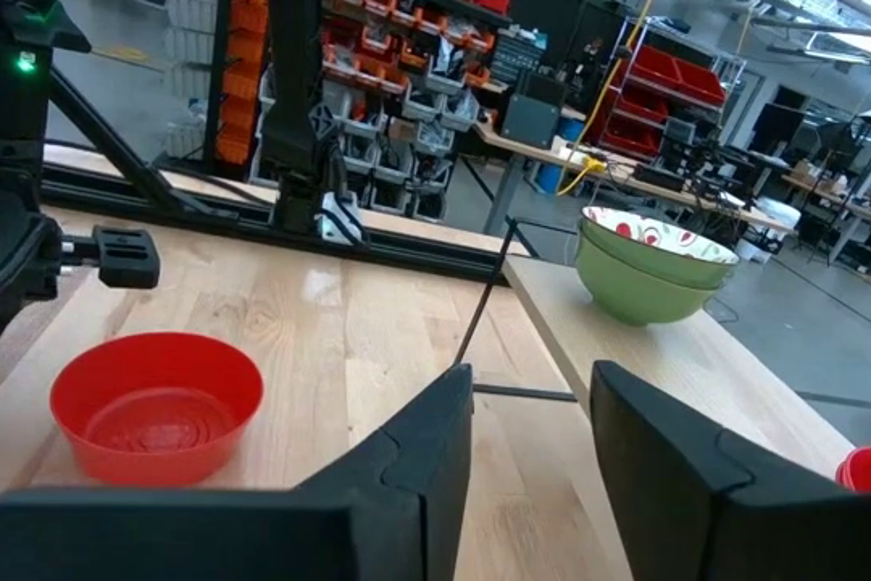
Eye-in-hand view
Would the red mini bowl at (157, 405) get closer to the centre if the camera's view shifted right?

no

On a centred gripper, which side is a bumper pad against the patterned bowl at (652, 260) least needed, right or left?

left

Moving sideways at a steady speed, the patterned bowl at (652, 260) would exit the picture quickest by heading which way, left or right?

right

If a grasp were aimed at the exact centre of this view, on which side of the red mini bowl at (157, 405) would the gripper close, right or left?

right

